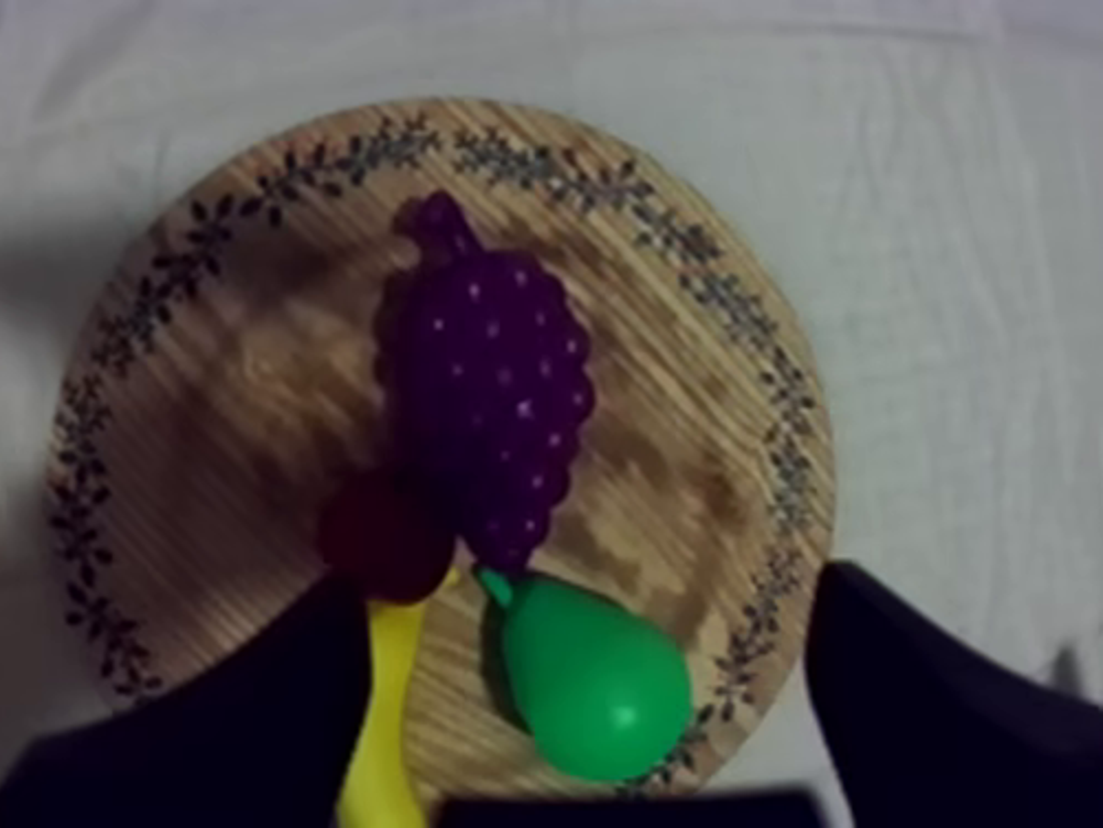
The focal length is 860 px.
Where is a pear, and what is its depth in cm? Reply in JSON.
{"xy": [591, 681], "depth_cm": 29.6}
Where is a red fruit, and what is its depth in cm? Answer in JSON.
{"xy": [386, 540], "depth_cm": 28.6}
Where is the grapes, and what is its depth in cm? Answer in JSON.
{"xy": [489, 397], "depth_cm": 28.5}
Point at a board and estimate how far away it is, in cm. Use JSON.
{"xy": [227, 375], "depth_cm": 30.8}
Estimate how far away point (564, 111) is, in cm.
34.0
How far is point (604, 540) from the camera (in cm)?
35.0
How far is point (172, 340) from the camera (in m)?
0.298
